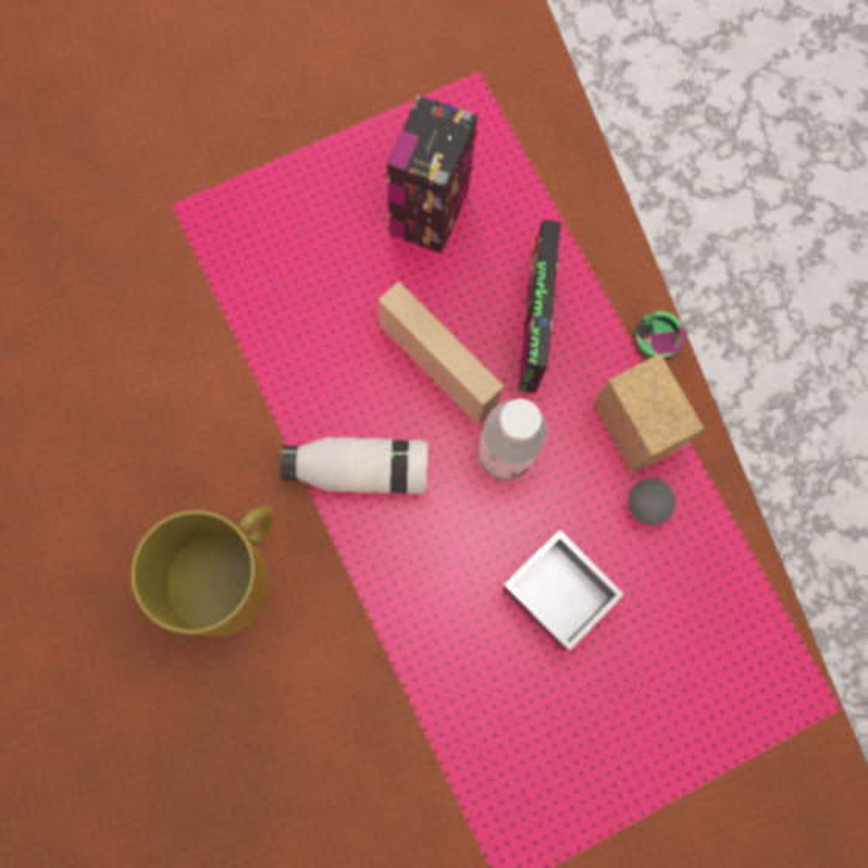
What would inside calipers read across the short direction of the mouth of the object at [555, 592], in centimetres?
5.5
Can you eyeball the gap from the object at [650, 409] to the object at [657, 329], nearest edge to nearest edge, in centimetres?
1.9
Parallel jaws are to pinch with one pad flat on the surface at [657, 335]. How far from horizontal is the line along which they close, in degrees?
90
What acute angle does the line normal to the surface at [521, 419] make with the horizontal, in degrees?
90
